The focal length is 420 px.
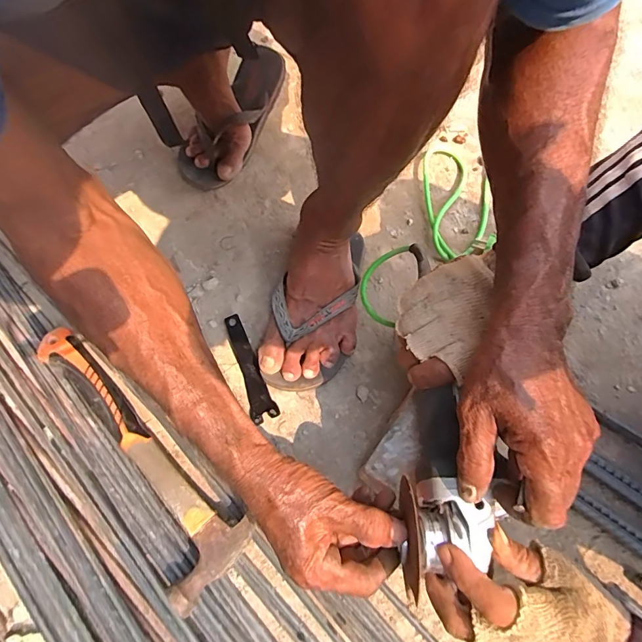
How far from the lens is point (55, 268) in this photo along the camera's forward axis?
0.302 m

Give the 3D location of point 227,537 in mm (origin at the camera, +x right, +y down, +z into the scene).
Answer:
(-88, 205, 401)

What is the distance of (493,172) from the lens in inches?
12.47

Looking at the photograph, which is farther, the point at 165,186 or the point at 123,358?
the point at 165,186

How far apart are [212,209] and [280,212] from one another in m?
0.103

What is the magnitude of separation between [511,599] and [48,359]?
50.8 cm

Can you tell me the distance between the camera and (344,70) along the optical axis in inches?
8.76

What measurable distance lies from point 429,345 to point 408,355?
2.4 centimetres

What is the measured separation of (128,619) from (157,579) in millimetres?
36

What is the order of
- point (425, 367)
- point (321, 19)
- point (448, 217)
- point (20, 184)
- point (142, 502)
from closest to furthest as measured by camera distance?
point (321, 19), point (20, 184), point (425, 367), point (142, 502), point (448, 217)

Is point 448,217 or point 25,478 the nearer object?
point 25,478

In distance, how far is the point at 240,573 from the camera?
0.426 m

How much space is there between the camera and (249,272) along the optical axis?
1.877 feet

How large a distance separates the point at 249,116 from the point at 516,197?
43.9cm

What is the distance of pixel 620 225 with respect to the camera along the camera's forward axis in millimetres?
333

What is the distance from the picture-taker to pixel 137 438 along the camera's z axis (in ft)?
1.451

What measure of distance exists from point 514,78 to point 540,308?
15.6 centimetres

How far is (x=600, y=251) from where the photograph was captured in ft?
1.143

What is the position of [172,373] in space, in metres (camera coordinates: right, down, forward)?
(-0.111, 0.039, 0.318)

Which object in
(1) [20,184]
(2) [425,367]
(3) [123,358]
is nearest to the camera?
(1) [20,184]

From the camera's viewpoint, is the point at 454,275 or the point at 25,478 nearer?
the point at 454,275

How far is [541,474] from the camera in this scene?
266 mm

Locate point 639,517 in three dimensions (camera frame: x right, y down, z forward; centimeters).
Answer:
(34.3, 21.2, 45.9)
